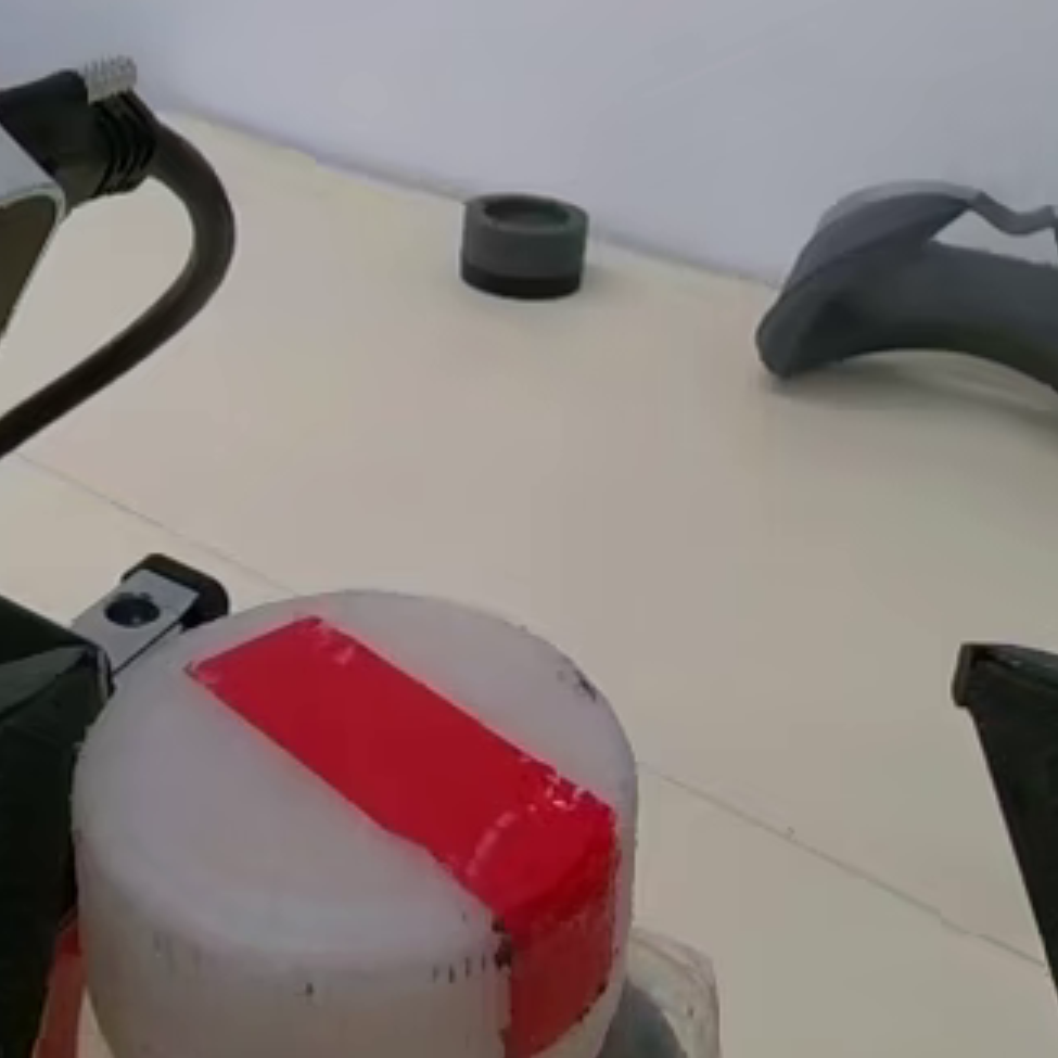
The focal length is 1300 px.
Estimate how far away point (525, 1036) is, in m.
0.092
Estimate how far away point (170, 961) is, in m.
0.088
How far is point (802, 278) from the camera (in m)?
0.526
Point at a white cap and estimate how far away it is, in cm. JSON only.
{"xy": [359, 799], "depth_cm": 8.9}
